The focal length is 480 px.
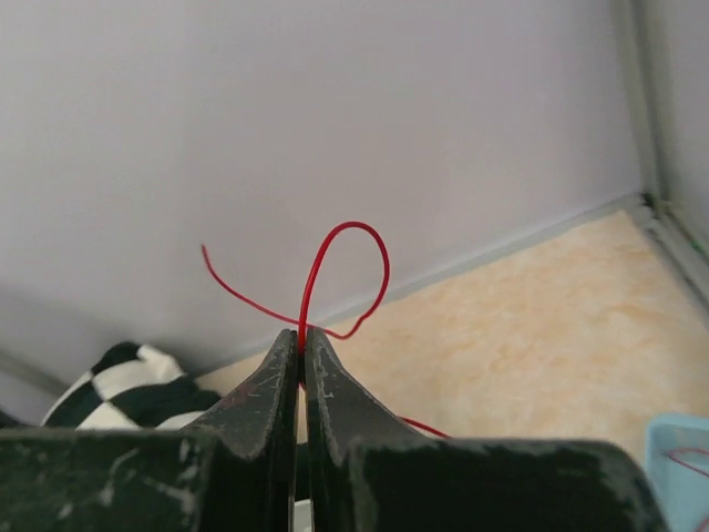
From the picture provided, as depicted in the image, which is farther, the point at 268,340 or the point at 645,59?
the point at 268,340

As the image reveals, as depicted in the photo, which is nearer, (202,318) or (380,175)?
(380,175)

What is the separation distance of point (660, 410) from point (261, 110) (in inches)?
23.10

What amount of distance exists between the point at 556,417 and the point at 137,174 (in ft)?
2.122

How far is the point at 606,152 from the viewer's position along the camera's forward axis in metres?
0.697

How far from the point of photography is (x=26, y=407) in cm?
95.6

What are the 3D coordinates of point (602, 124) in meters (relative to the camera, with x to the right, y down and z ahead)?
(0.330, -0.189, 0.667)

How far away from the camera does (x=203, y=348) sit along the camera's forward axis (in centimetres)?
97.4

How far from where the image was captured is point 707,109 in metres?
0.524

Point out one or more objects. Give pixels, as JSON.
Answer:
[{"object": "cables", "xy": [353, 225]}]

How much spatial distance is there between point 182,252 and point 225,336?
0.773 feet

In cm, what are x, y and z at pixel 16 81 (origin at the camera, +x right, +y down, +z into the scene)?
(-42.6, -23.3, 56.7)

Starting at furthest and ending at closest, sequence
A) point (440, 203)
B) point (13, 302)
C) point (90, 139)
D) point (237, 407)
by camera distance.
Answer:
point (13, 302)
point (440, 203)
point (90, 139)
point (237, 407)

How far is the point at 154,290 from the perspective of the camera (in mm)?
846

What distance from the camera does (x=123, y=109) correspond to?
1.981 ft

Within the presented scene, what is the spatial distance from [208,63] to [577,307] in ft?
1.880

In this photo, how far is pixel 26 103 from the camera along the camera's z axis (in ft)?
1.928

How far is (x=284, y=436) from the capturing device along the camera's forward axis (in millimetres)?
69
